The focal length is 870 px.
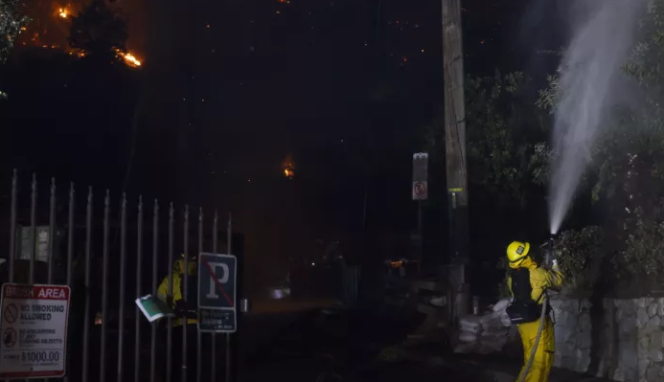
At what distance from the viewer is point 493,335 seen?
14363 millimetres

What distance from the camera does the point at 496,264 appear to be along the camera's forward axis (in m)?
18.1

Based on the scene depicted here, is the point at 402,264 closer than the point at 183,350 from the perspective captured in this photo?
No

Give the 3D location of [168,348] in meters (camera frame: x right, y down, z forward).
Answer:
(-1.16, 1.11, 6.18)

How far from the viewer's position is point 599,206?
15817mm

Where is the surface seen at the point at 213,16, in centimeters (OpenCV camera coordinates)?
(-504, -739, 3681)

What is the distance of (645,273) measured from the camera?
12.5 metres

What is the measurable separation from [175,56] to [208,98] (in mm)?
2295

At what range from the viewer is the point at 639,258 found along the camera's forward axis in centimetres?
1257

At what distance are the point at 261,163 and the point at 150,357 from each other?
35.3 m

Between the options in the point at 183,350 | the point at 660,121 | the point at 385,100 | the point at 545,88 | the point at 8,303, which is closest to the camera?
the point at 8,303

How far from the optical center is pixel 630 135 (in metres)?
12.1

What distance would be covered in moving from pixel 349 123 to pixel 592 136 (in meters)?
19.1

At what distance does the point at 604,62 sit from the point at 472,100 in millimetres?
6811

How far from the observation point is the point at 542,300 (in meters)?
9.63

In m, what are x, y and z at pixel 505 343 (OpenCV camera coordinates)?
(2.85, 2.50, 14.34)

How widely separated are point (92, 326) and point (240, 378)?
125 centimetres

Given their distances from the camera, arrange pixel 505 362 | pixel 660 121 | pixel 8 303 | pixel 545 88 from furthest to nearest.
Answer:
pixel 545 88, pixel 505 362, pixel 660 121, pixel 8 303

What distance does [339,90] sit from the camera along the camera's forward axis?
33.9 metres

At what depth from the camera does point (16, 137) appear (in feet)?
57.8

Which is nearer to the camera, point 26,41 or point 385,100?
point 26,41

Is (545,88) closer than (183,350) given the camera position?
No

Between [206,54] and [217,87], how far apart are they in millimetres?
1481
